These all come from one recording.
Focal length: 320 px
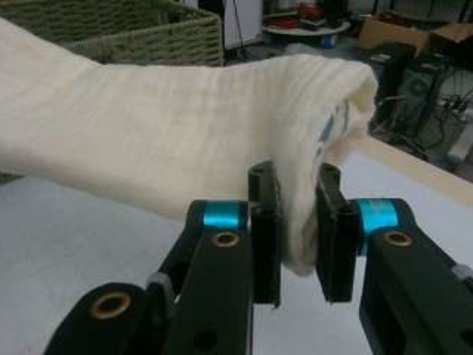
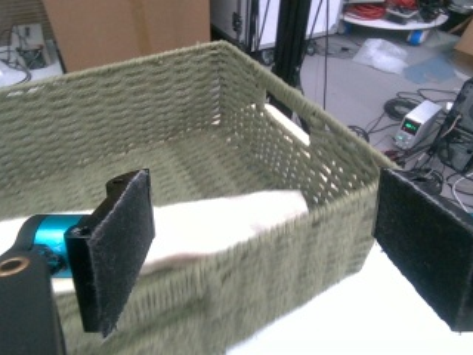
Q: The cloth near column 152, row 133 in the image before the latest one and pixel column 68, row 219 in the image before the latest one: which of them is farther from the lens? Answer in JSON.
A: {"answer": "pixel column 68, row 219 in the image before the latest one"}
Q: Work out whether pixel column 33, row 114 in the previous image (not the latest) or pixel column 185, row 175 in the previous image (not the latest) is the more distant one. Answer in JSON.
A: {"answer": "pixel column 33, row 114 in the previous image (not the latest)"}
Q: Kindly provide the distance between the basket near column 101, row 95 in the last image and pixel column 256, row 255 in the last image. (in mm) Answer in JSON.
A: {"answer_mm": 257}
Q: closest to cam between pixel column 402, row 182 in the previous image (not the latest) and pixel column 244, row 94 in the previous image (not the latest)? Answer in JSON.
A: {"answer": "pixel column 244, row 94 in the previous image (not the latest)"}
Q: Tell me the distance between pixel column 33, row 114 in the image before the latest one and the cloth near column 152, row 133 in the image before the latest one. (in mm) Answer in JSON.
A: {"answer_mm": 68}
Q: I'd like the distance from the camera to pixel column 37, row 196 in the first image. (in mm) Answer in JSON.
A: {"answer_mm": 335}
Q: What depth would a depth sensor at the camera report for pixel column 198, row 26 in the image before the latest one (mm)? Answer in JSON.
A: {"answer_mm": 408}
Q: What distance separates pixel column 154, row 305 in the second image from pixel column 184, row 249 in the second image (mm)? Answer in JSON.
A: {"answer_mm": 124}
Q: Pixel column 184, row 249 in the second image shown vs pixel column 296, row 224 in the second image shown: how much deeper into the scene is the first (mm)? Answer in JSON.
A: {"answer_mm": 96}
